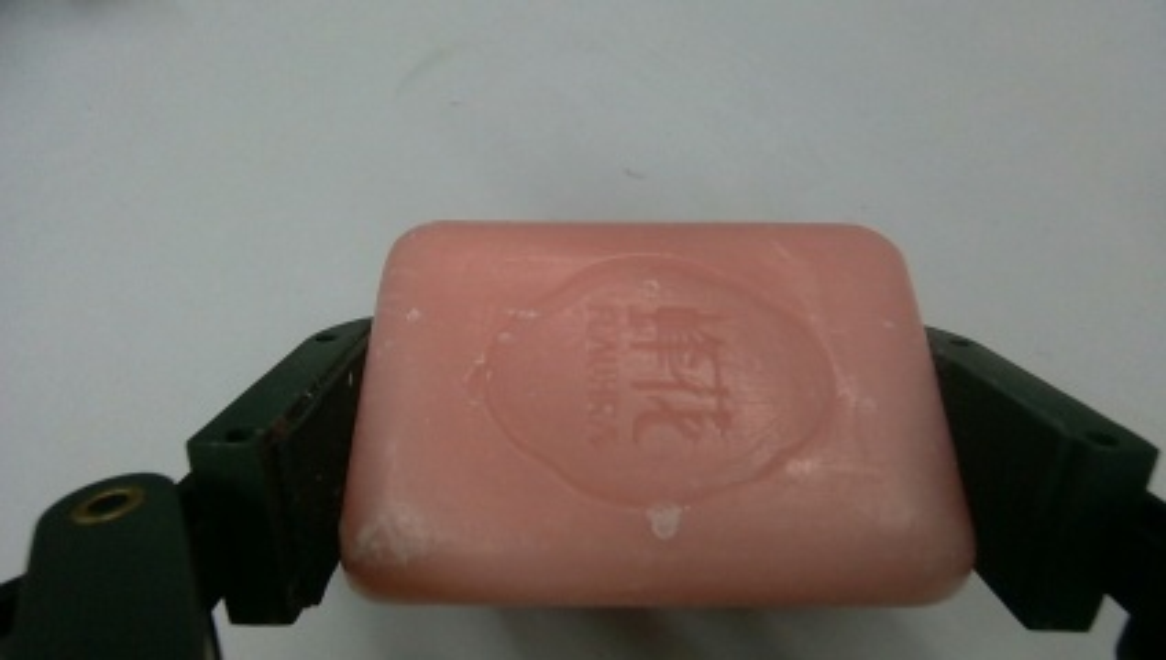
- width of the soap bar in scene (centimetres): 4.9
- approx. length of the soap bar (centimetres): 7.4
- lens-to-soap bar distance (centimetres): 7.2
